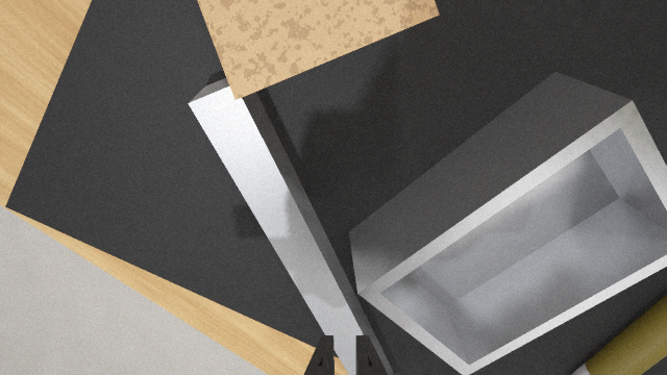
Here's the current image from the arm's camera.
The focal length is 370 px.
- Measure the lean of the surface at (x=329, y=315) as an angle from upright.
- 90°
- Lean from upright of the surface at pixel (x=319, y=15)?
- 63°
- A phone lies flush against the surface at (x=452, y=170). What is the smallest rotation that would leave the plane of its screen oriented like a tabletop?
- 90°
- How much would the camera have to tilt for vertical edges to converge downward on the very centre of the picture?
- 29°
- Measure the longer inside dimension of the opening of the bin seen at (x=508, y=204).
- 85 mm
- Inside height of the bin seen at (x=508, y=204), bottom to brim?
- 30 mm
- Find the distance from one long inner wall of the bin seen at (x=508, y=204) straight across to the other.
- 56 mm
